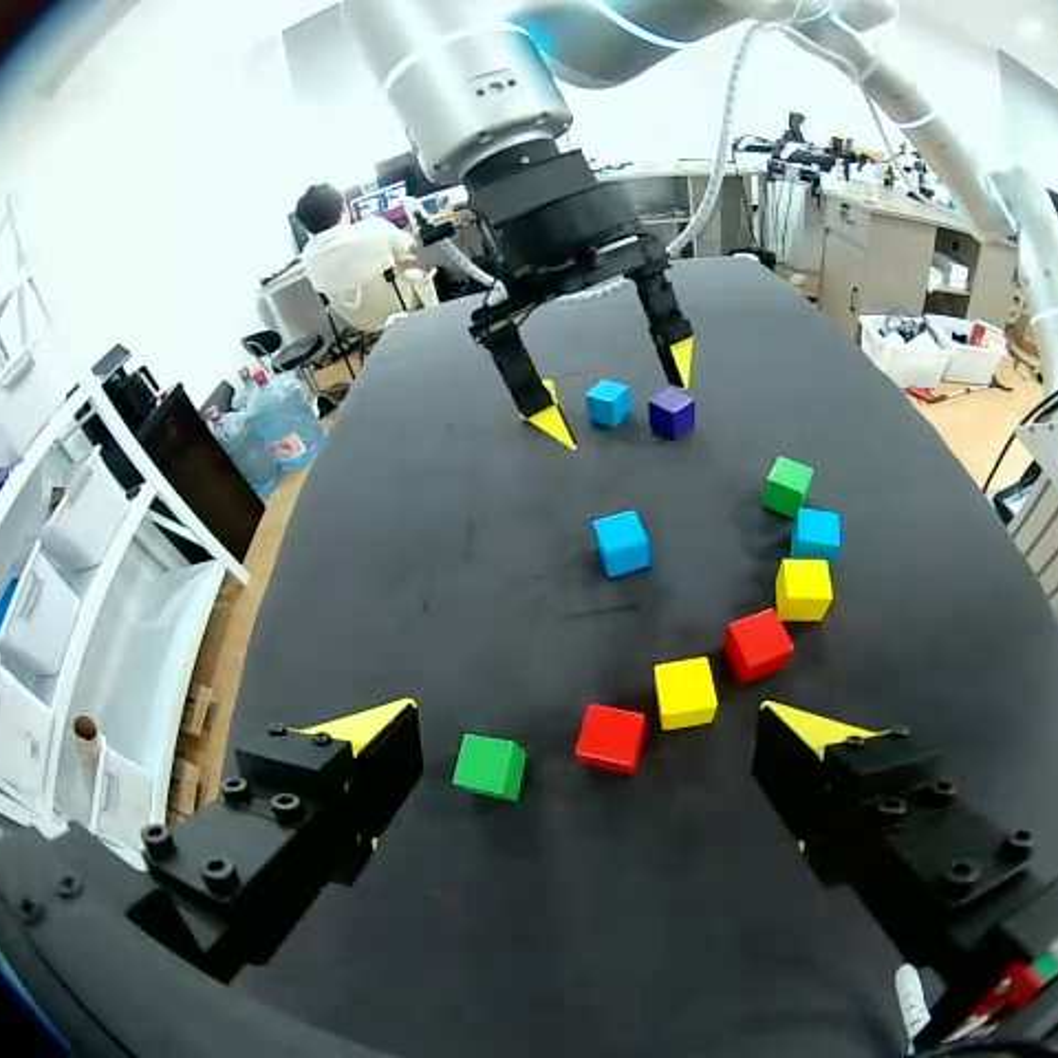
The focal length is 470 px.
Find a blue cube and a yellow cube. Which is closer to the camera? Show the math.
Blue cube: pixel (624, 549), depth ~ 30.5 cm
Yellow cube: pixel (684, 682), depth ~ 23.9 cm
Depths: 23.9 < 30.5
Closer to the camera: yellow cube
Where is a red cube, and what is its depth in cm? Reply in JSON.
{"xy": [757, 640], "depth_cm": 24.7}
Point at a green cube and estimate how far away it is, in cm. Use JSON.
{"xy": [488, 761], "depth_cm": 22.4}
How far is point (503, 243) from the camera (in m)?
0.21
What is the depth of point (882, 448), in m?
0.37
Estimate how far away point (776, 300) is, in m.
0.58
